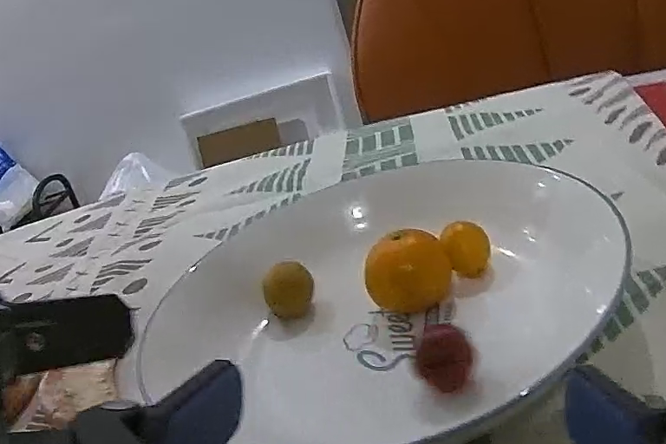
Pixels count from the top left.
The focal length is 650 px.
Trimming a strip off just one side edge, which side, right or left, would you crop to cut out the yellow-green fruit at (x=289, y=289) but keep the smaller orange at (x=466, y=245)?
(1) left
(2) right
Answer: (1) left
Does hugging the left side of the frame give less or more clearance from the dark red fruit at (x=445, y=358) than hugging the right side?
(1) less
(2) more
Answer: (2) more
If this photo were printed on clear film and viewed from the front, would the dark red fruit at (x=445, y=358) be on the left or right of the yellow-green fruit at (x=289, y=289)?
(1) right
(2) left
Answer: (1) right
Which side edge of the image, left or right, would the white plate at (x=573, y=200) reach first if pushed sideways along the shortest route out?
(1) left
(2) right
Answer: (2) right
